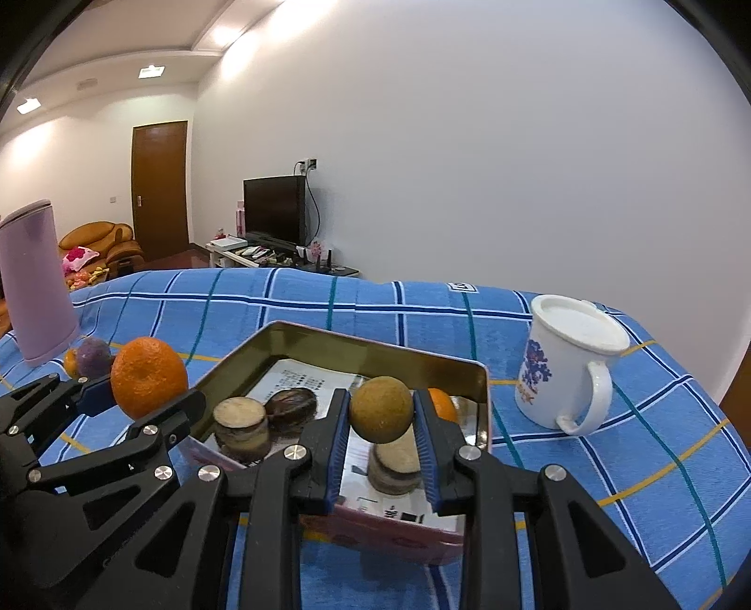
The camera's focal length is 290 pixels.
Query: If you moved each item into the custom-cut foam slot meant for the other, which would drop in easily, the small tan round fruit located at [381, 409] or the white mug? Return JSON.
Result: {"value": "the small tan round fruit"}
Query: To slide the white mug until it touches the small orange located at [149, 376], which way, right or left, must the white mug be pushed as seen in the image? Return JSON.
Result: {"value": "left"}
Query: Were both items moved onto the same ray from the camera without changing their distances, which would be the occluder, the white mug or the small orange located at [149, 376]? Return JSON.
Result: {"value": "the small orange"}
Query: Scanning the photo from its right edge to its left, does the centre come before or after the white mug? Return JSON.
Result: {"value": "after"}
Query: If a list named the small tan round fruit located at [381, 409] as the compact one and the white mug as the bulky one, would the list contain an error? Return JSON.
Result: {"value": "no"}
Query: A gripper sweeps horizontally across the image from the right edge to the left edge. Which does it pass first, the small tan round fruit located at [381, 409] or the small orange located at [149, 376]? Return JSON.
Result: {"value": "the small tan round fruit"}
